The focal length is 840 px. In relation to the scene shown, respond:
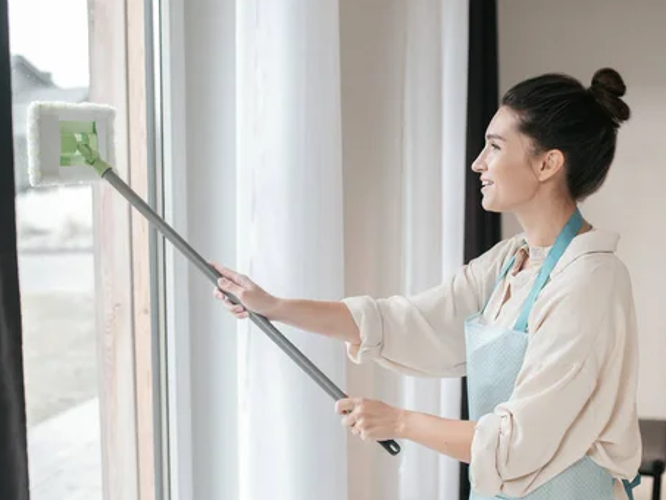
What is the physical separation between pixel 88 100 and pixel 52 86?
4.4 inches

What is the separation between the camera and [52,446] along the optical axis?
4.80ft

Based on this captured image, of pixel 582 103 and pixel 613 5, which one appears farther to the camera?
pixel 613 5

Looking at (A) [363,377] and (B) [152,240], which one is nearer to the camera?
(B) [152,240]

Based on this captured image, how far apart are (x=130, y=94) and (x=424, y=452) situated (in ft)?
4.90

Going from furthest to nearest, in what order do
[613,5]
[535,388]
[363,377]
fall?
[613,5], [363,377], [535,388]

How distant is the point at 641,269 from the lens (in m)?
4.36

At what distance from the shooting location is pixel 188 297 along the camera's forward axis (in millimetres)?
1634

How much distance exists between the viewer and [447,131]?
8.48 ft

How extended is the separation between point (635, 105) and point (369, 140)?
8.57ft

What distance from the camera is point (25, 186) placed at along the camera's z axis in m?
1.34

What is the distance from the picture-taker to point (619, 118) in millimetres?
1390

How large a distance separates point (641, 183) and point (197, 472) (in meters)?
3.34

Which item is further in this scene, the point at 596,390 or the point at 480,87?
the point at 480,87

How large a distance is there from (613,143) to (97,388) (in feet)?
3.44

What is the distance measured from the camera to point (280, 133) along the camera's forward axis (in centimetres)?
143

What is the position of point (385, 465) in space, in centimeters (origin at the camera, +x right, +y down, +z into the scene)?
(16, 63, 246)

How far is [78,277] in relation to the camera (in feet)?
5.02

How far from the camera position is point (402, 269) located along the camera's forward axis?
8.20 feet

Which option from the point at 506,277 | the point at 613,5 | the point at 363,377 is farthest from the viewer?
the point at 613,5

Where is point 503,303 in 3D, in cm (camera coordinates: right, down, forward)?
(29, 9, 144)

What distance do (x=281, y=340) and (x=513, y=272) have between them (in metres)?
0.47

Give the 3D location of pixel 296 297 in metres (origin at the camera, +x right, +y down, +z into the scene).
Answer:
(-0.06, 0.08, 1.47)
